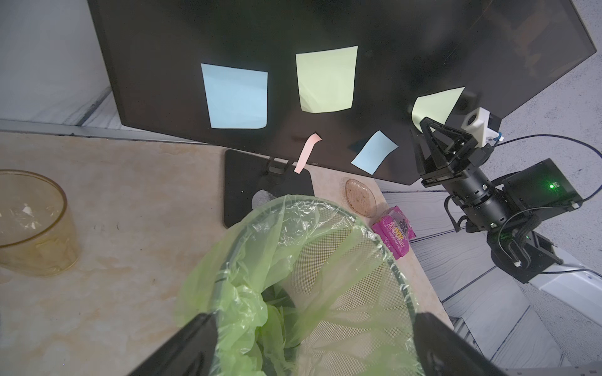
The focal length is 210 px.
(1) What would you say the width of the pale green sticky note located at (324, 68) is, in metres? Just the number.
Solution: 0.07
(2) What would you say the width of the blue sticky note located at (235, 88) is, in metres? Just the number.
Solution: 0.08
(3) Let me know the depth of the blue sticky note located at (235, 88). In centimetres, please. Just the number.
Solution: 27
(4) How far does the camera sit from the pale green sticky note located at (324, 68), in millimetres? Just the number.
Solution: 260
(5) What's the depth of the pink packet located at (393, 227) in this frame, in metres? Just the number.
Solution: 0.69
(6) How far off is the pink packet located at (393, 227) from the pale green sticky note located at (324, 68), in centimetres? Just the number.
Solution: 56
